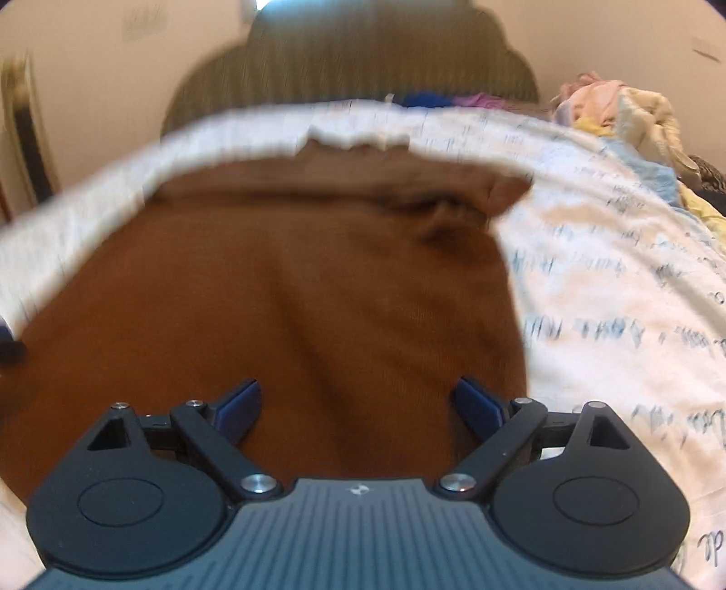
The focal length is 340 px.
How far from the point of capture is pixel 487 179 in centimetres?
31.1

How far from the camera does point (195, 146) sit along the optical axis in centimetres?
55.0

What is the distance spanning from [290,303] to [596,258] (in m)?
0.218

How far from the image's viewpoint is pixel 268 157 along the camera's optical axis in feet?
1.477

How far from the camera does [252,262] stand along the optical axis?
0.226 meters

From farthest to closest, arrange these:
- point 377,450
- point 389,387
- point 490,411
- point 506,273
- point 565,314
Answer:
point 506,273 → point 565,314 → point 389,387 → point 377,450 → point 490,411

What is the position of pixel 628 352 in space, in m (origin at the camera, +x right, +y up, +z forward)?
(0.145, -0.026, 0.139)

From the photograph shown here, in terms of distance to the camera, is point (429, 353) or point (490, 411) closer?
point (490, 411)

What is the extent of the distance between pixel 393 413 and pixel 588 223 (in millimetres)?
250

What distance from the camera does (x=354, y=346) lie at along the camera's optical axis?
6.46 inches

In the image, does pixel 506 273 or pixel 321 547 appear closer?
pixel 321 547

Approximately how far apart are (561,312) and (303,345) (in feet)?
0.480

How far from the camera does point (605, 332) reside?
0.502 ft

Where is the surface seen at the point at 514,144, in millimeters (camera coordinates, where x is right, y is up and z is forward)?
(259, 268, 478)

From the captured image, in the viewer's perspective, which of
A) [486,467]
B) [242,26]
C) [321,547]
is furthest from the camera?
[242,26]

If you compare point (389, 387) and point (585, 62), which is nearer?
point (389, 387)

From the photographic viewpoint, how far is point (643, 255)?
19.6cm

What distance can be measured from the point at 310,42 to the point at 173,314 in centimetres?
129.8

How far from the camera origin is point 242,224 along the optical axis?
279mm

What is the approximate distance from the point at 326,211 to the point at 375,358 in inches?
6.68

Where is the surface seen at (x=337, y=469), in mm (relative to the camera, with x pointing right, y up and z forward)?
(-9, -64, 121)

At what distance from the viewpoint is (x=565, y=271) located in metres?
0.197

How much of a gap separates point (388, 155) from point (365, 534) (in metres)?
0.439
